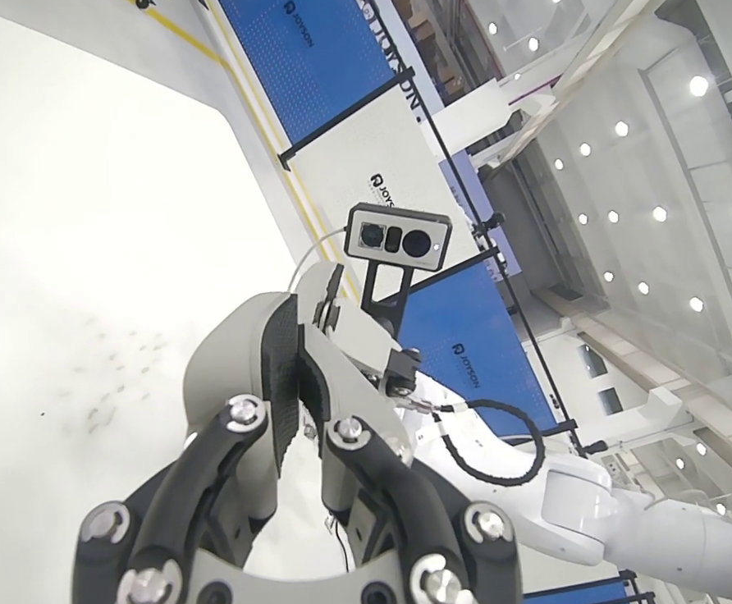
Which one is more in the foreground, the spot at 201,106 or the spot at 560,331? The spot at 201,106, by the look of it.
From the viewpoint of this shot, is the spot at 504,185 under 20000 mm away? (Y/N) Y
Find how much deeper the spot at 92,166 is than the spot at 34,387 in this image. Close to 114 mm.
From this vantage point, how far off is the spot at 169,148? Close to 445 mm.
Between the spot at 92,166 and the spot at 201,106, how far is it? 306 mm or so.
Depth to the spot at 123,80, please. Roughly 408 mm.
